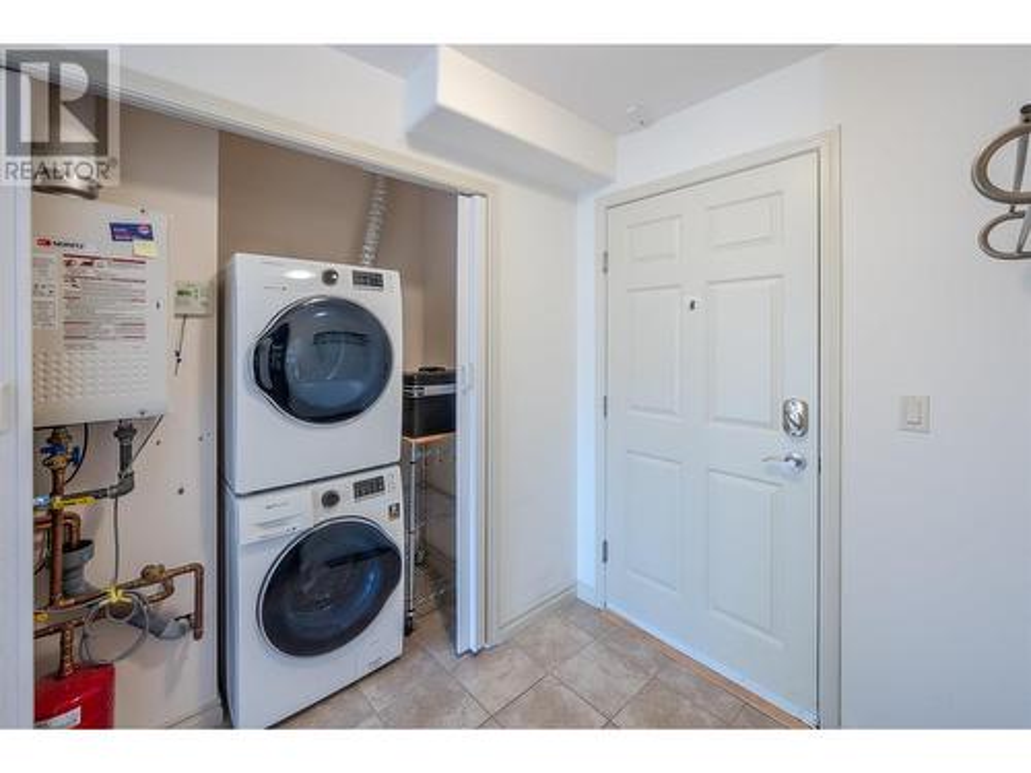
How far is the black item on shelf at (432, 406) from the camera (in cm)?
215.4
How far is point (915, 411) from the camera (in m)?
1.28
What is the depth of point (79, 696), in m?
1.15
